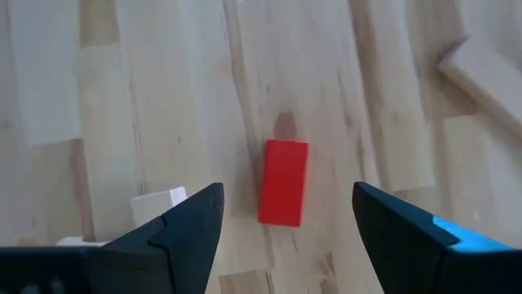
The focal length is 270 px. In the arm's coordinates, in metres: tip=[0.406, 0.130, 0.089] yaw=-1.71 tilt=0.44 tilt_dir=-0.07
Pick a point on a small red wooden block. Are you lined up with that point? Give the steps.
Small red wooden block: at (283, 181)
Going straight down, the gripper lands at: (284, 182)
Gap right in the picture ≈ 0.000 m
Gap up in the picture ≈ 0.001 m
Picture right, in the arm's axes = (cos(yaw), sin(yaw)) = (cos(-1.71), sin(-1.71)) = (-0.139, -0.990)
Picture up, in the arm's axes = (-sin(yaw), cos(yaw)) = (0.990, -0.139)
Move = gap right * picture right + gap up * picture up = 0.000 * (-0.139, -0.990) + 0.001 * (0.990, -0.139) = (0.001, 0.000) m
Goal = tip + move = (0.406, 0.130) + (0.001, 0.000) = (0.407, 0.130) m
Length of the move = sqrt(0.001^2 + 0.000^2) = 0.001 m
Lined up (within 0.02 m)? 0.001 < 0.02, so yes
